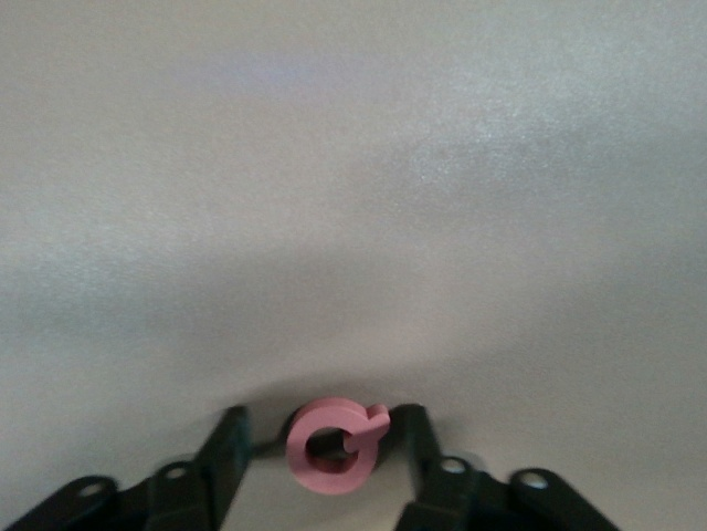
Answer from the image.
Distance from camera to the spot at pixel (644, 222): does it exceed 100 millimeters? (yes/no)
Yes
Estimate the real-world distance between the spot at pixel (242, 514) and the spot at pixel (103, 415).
Approx. 63 millimeters
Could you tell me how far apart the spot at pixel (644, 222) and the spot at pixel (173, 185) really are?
Approx. 164 millimeters
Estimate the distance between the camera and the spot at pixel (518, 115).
Approx. 143 millimeters
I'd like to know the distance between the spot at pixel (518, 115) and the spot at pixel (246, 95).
Approx. 91 millimeters
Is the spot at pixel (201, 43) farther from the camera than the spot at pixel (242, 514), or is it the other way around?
The spot at pixel (242, 514)
